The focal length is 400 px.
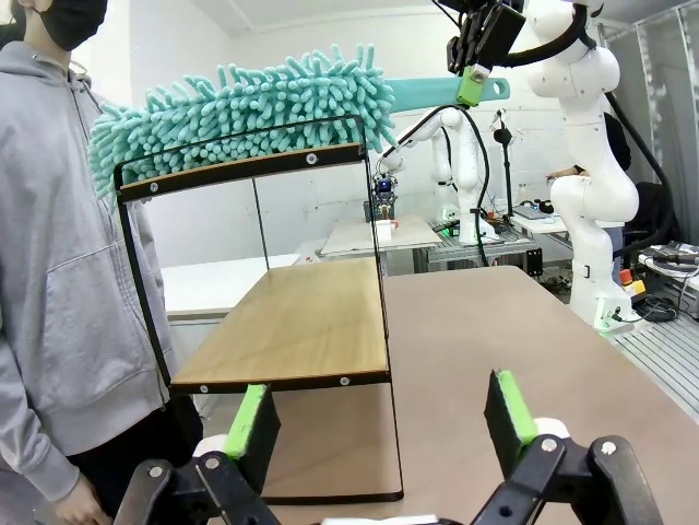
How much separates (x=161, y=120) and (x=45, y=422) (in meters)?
0.438

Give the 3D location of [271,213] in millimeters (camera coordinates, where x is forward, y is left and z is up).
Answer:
(3566, 720, 503)

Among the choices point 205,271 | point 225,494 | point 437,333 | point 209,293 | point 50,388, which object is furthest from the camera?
point 205,271

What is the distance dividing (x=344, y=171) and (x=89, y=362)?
319.5 cm

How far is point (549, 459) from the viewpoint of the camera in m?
0.082

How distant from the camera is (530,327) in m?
0.697

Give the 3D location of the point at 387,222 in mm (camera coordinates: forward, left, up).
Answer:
(2113, -200, 248)

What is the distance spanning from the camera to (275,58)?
320.8cm

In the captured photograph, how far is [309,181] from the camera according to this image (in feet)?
11.487

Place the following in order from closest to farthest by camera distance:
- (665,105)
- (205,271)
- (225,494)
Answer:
(225,494) < (205,271) < (665,105)

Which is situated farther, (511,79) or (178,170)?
(511,79)

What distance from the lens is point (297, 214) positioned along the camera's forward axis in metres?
3.566

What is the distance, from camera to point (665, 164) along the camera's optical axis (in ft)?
8.865

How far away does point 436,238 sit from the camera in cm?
190.3

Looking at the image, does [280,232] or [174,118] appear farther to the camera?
[280,232]

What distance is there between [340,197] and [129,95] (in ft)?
7.105

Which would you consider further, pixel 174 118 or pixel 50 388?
pixel 50 388

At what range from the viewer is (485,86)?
354mm

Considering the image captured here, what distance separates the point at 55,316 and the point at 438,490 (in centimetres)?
51.8

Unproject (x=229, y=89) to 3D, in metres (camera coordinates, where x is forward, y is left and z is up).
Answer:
(0.305, 0.103, 0.153)

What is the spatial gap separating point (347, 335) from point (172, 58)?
8.086ft

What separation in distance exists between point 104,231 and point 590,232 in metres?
1.032

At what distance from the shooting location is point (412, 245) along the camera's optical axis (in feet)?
6.141
